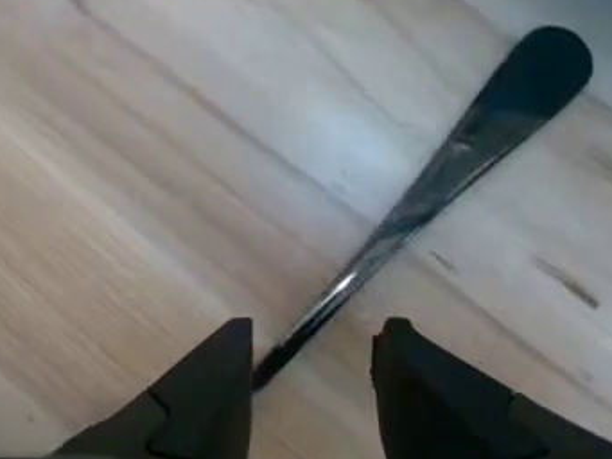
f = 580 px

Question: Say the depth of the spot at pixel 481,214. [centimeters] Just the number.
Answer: 13.4

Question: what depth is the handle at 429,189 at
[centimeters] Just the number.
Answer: 13.3

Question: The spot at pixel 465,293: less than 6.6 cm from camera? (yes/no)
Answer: No.

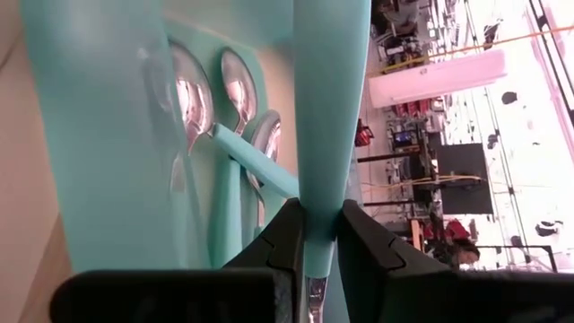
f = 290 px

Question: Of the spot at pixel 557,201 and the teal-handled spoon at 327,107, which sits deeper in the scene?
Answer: spot at pixel 557,201

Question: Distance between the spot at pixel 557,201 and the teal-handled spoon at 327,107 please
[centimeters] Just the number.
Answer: 575.5

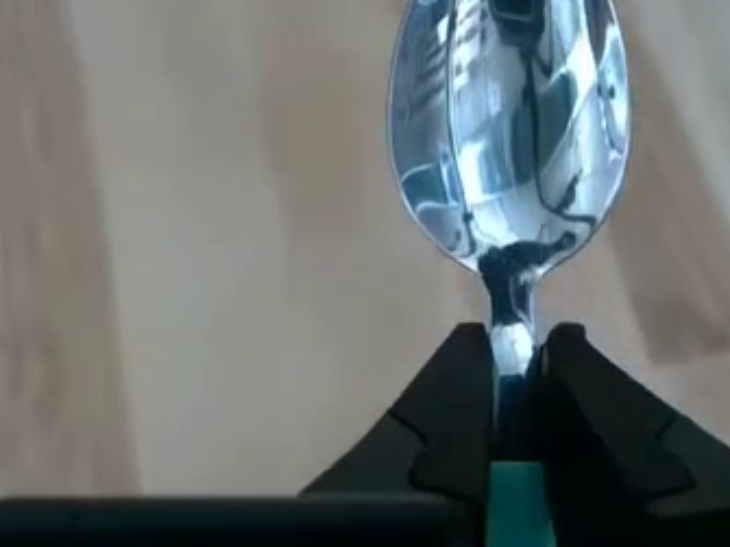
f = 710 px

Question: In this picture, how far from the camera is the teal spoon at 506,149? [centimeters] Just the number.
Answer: 10.6

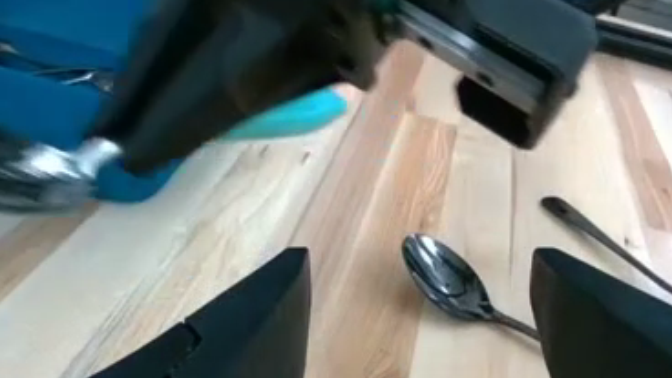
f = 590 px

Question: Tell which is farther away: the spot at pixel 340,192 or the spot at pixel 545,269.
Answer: spot at pixel 340,192

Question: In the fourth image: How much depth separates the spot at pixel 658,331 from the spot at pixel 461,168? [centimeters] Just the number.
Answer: 33.4

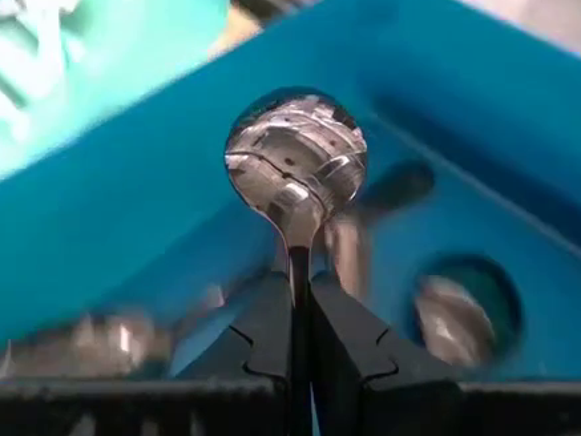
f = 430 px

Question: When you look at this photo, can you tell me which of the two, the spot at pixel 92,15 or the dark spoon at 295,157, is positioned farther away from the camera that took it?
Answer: spot at pixel 92,15

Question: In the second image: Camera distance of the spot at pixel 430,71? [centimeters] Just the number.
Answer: 532.6

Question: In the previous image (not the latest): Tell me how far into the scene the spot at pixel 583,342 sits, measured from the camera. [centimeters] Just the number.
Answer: 8.4

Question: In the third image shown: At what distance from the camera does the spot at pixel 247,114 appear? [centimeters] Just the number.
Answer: 20.8

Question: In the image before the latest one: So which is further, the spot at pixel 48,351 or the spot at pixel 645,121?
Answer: spot at pixel 645,121

